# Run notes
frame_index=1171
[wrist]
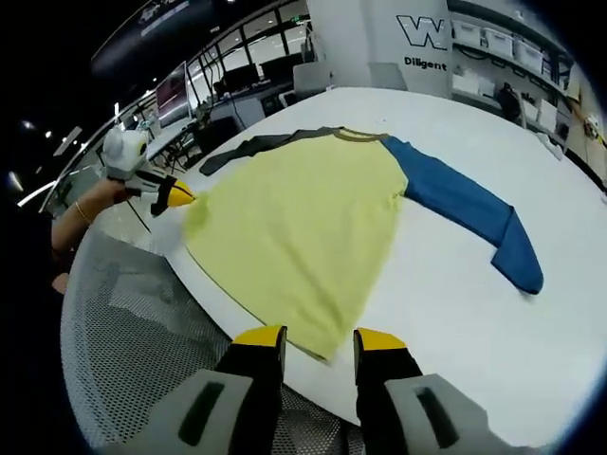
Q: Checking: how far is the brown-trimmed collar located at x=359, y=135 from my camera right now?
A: 41.3 centimeters
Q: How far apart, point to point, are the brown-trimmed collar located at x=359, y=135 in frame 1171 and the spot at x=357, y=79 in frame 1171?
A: 221.4 centimeters
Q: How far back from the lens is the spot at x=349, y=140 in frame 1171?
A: 39.9 centimeters
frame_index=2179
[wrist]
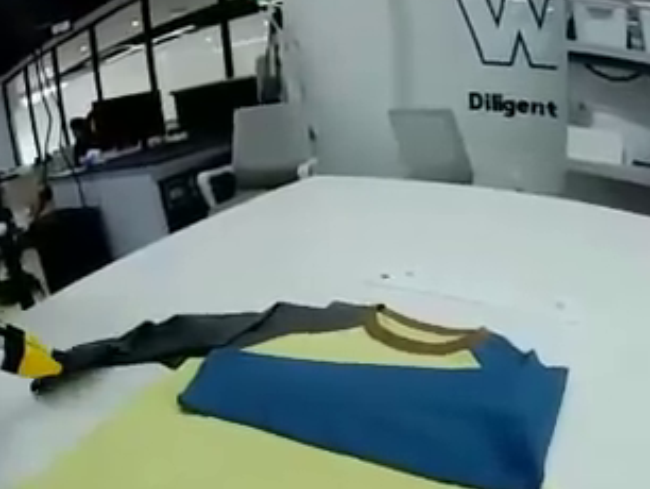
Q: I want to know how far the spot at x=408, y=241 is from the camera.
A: 71.2 centimeters
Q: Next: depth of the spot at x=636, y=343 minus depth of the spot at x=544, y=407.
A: 8.4 centimeters
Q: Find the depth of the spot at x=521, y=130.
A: 242.1 centimeters
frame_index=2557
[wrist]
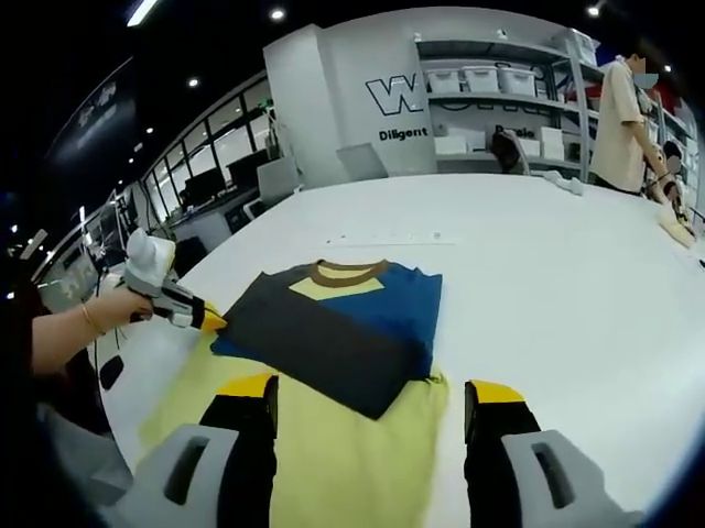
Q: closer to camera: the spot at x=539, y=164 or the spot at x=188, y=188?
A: The spot at x=539, y=164
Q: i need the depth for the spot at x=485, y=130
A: 186.0 centimeters
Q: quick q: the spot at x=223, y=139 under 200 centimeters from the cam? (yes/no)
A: No
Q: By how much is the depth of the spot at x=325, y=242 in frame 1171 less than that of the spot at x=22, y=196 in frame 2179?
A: 393.1 centimeters
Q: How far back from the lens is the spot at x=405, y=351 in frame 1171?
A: 7.6 centimeters
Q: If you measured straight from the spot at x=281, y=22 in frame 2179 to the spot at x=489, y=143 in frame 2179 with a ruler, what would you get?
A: 143.4 centimeters
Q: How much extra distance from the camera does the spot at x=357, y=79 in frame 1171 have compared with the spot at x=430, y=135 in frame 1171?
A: 142.2 centimeters
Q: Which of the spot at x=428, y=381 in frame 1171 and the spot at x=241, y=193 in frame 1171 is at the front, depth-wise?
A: The spot at x=428, y=381 in frame 1171
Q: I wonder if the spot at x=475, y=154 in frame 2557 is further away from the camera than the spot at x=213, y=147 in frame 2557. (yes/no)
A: No
